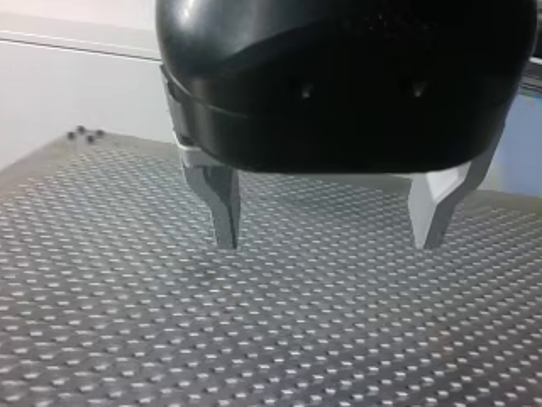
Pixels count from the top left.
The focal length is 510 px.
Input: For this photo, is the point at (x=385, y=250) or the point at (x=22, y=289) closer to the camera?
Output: The point at (x=22, y=289).
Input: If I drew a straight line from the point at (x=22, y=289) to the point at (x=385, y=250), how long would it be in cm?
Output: 35cm.
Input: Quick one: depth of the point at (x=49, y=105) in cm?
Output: 128cm.
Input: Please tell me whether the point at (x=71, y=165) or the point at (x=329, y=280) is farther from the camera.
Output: The point at (x=71, y=165).
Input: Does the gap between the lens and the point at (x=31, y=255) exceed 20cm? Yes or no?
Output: Yes.
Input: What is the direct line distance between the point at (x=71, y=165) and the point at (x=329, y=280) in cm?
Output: 39cm.
